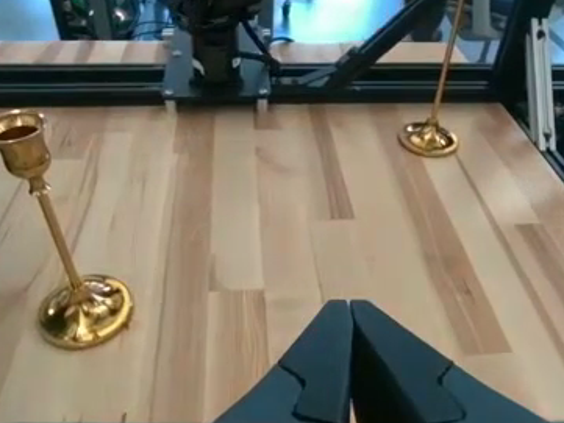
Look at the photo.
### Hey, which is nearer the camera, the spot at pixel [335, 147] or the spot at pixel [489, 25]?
The spot at pixel [335, 147].

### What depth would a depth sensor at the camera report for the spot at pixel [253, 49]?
Around 0.658 meters.

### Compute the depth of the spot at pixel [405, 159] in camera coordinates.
Around 0.575 meters.

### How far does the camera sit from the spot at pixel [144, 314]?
Around 0.399 meters.

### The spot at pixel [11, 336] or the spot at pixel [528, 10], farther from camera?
The spot at pixel [528, 10].

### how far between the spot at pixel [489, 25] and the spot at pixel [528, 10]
Around 1.406 meters.

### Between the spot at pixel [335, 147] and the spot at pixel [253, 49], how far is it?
Around 0.177 meters.

